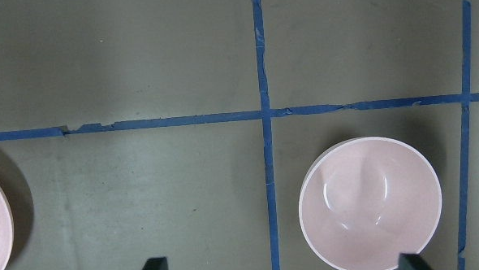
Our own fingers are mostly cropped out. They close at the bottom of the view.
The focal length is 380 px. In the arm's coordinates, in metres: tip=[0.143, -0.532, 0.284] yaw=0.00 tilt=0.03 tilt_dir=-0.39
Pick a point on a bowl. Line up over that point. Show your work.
Bowl: pixel (370, 197)
Spot straight below the gripper: (257, 152)
Offset right in the picture ≈ 0.136 m
Offset up in the picture ≈ -0.058 m
Picture right, in the arm's axes = (cos(yaw), sin(yaw)) = (cos(0.00), sin(0.00)) = (1.000, 0.000)
Picture up, in the arm's axes = (-sin(yaw), cos(yaw)) = (0.000, 1.000)
Move = offset right × picture right + offset up × picture up = 0.136 × (1.000, 0.000) + (-0.058) × (0.000, 1.000) = (0.136, -0.058) m
New position = tip + move = (0.143, -0.532) + (0.136, -0.058) = (0.279, -0.590) m
Length of the move = √(0.136² + (-0.058)²) = 0.148 m
Already lined up (within 0.02 m)? 0.148 ≥ 0.02, so no
